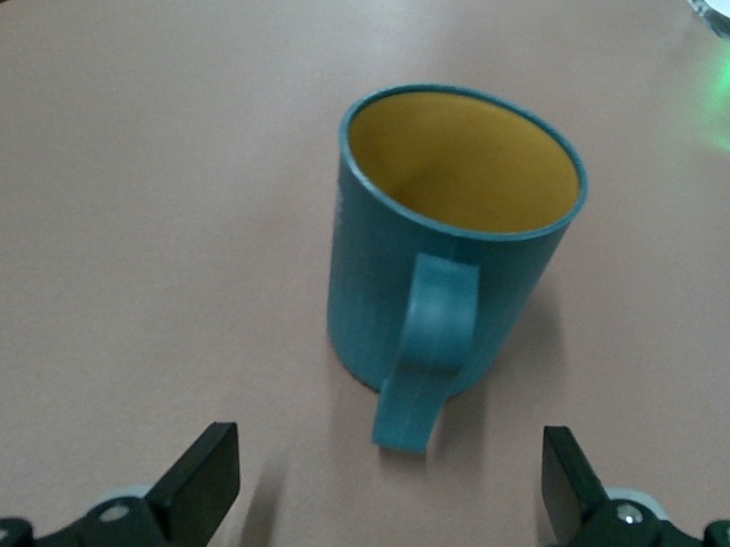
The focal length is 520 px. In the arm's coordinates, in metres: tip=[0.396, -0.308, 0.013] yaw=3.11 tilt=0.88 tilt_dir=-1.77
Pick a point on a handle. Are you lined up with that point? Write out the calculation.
Handle: at (438, 334)
Spot straight below the gripper: (393, 434)
Offset right in the image ≈ 0.004 m
Offset up in the image ≈ 0.003 m
Image right, in the arm's axes = (cos(yaw), sin(yaw)) = (cos(3.11), sin(3.11)) = (-1.000, 0.032)
Image up, in the arm's axes = (-sin(yaw), cos(yaw)) = (-0.032, -1.000)
Move = offset right × image right + offset up × image up = 0.004 × (-1.000, 0.032) + 0.003 × (-0.032, -1.000) = (-0.004, -0.003) m
Goal = tip + move = (0.396, -0.308) + (-0.004, -0.003) = (0.392, -0.311) m
Length of the move = √((-0.004)² + (-0.003)²) = 0.005 m
Lined up (within 0.02 m)? 0.005 < 0.02, so yes
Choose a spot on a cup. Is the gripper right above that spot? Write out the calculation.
Cup: at (462, 188)
Spot straight below the gripper: (393, 434)
Offset right in the image ≈ 0.022 m
Offset up in the image ≈ 0.095 m
Image right, in the arm's axes = (cos(yaw), sin(yaw)) = (cos(3.11), sin(3.11)) = (-1.000, 0.032)
Image up, in the arm's axes = (-sin(yaw), cos(yaw)) = (-0.032, -1.000)
Move = offset right × image right + offset up × image up = 0.022 × (-1.000, 0.032) + 0.095 × (-0.032, -1.000) = (-0.025, -0.094) m
Goal = tip + move = (0.396, -0.308) + (-0.025, -0.094) = (0.371, -0.402) m
Length of the move = √((-0.025)² + (-0.094)²) = 0.097 m
Lined up (within 0.02 m)? 0.097 ≥ 0.02, so no
